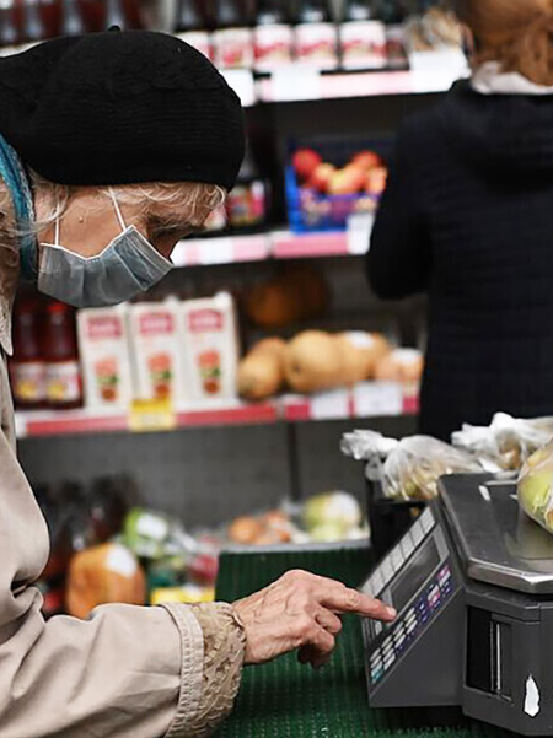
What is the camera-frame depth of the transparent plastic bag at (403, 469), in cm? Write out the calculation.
Opposite edges: (341, 452), (483, 466)
True size across the line of sight ≈ 20.6 cm
Size in pixels = √((483 - 341)² + (466 - 452)²) = 143 px
Focal length ≈ 1300 px
Distance from the camera = focal length × true size / size in pixels = 1300 × 20.6 / 143 = 187.3 cm
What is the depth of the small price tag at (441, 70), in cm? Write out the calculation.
Opposite edges: (409, 70), (468, 70)
True size across the line of sight ≈ 15.6 cm
Size in pixels = 468 - 409 = 59 px
Distance from the camera = focal length × true size / size in pixels = 1300 × 15.6 / 59 = 343.7 cm
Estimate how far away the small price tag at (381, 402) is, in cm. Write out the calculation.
Opposite edges: (352, 399), (404, 399)
True size across the line of sight ≈ 13.9 cm
Size in pixels = 404 - 352 = 52 px
Distance from the camera = focal length × true size / size in pixels = 1300 × 13.9 / 52 = 347.5 cm
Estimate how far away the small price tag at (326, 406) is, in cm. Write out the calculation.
Opposite edges: (308, 404), (349, 404)
True size across the line of sight ≈ 11.3 cm
Size in pixels = 349 - 308 = 41 px
Distance from the camera = focal length × true size / size in pixels = 1300 × 11.3 / 41 = 358.3 cm
